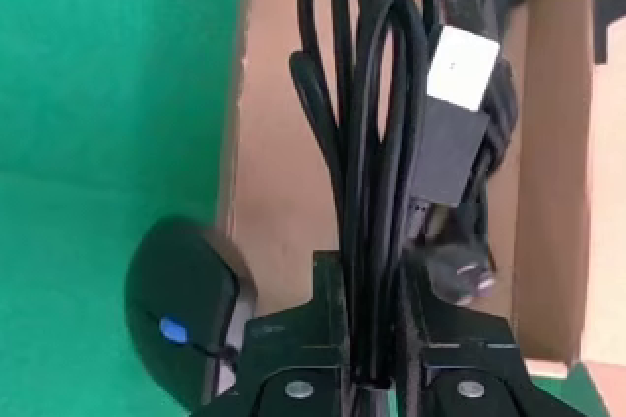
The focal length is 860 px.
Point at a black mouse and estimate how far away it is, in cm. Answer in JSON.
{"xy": [189, 296], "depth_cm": 36.2}
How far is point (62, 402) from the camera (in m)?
0.398
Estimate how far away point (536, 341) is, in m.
0.460
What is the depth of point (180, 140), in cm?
43.0
